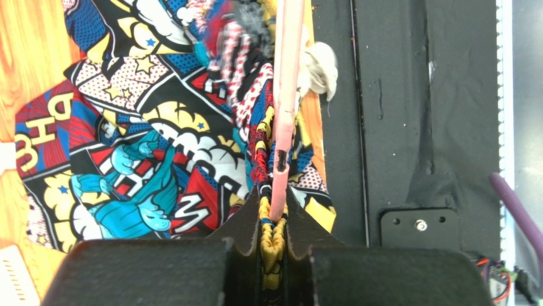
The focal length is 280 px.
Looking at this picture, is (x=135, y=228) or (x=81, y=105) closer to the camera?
(x=81, y=105)

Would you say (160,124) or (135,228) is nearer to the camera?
(160,124)

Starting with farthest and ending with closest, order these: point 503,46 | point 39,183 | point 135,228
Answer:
point 39,183 → point 135,228 → point 503,46

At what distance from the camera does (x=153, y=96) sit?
264mm

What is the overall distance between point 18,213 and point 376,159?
437 mm

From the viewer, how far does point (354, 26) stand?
26.1cm

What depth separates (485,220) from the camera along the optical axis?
0.253 metres

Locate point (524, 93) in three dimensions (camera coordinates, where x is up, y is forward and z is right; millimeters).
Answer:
(54, 238, 217)

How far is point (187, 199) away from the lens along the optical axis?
270 mm

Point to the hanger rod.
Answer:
(284,95)

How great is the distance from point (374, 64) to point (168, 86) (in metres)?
0.197

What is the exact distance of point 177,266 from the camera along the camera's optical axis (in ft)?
0.105

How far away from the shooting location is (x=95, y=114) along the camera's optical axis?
0.894 feet

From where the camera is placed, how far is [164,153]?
27.8cm

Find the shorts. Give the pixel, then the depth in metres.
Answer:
(146, 159), 0.277 metres

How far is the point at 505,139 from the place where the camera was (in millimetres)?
244

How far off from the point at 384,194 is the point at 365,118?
0.251ft

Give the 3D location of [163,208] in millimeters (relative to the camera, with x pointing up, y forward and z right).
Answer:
(-54, 284, -115)

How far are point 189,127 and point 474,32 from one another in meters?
0.271
